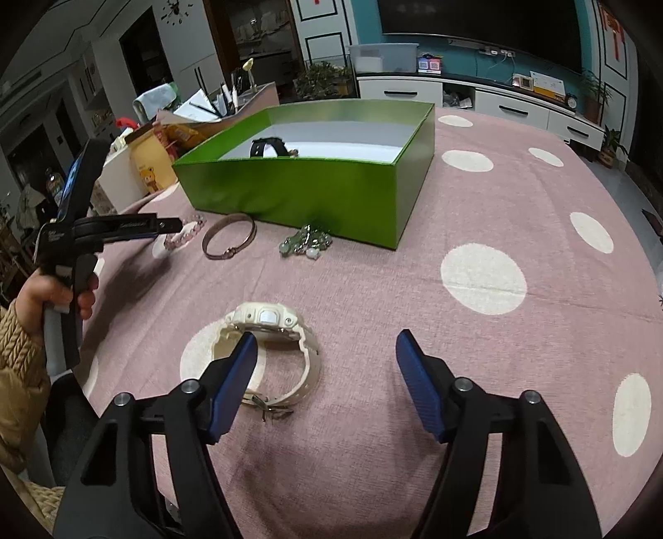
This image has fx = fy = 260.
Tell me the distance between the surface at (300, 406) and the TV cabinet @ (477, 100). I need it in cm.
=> Roughly 195.7 centimetres
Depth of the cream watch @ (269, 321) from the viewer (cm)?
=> Roughly 12.8 centimetres
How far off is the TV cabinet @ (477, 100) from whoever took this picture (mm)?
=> Roughly 1237 millimetres
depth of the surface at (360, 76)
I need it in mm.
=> Roughly 1412 millimetres
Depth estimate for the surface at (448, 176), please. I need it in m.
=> Roughly 0.261 metres
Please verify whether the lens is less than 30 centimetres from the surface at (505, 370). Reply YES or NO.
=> YES
